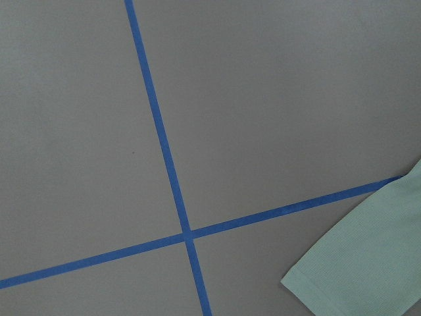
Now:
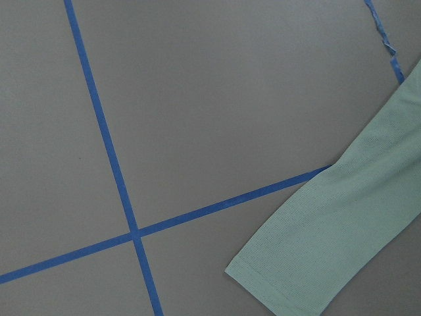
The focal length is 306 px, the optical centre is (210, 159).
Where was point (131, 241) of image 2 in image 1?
[183, 243]
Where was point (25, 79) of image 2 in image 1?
[81, 67]
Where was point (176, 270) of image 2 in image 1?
[228, 276]
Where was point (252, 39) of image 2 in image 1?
[321, 33]
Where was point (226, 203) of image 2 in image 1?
[285, 209]
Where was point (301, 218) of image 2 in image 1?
[366, 232]
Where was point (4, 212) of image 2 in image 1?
[55, 204]
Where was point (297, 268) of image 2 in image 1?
[359, 284]
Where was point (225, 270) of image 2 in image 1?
[281, 280]
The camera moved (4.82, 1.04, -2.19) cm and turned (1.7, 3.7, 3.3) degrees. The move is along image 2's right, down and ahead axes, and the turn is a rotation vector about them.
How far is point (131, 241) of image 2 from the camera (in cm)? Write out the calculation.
Same point in image 1: (183, 243)
Lens distortion: small
With the camera's turn undone = (183, 243) rotated by (-1.7, -3.7, -3.3) degrees = (168, 256)
Parallax in x = 168 − 131 = 37 px
Pixels from centre = 168 − 210 = -42 px
Depth = (focal length × move right − pixels from centre × move ahead) ÷ parallax = (306 × 4.82 − (-42) × (-2.19)) ÷ 37 = (1474.92 − 91.98) ÷ 37 = 1382.94 ÷ 37 = 37.4 cm
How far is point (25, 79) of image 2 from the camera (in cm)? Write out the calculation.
Same point in image 1: (81, 67)
Lens distortion: small
With the camera's turn undone = (81, 67) rotated by (-1.7, -3.7, -3.3) degrees = (53, 82)
Parallax in x = 53 − 25 = 28 px
Pixels from centre = 53 − 210 = -157 px
Depth = (focal length × move right − pixels from centre × move ahead) ÷ parallax = (306 × 4.82 − (-157) × (-2.19)) ÷ 28 = (1474.92 − 343.83) ÷ 28 = 1131.09 ÷ 28 = 40.4 cm
